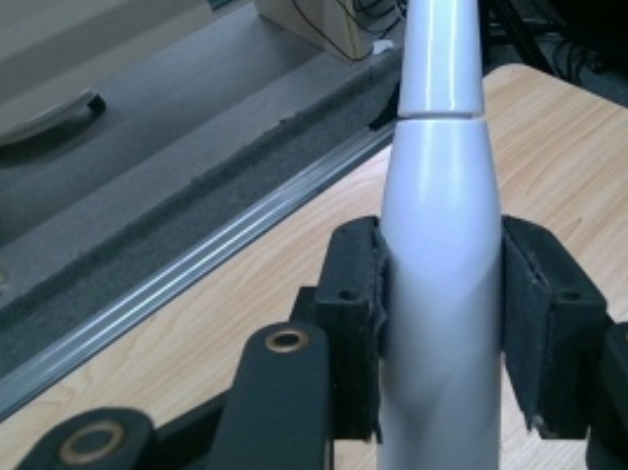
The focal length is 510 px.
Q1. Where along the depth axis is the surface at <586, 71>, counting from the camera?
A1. Approx. 135.8 centimetres.

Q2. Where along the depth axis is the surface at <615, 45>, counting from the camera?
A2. Approx. 121.0 centimetres.

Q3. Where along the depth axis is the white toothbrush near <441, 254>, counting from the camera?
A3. Approx. 8.8 centimetres.

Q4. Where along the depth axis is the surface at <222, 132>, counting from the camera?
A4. Approx. 153.2 centimetres.

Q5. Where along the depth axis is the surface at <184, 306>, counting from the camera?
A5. Approx. 41.9 centimetres.

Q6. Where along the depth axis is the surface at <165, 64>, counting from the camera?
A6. Approx. 184.6 centimetres.

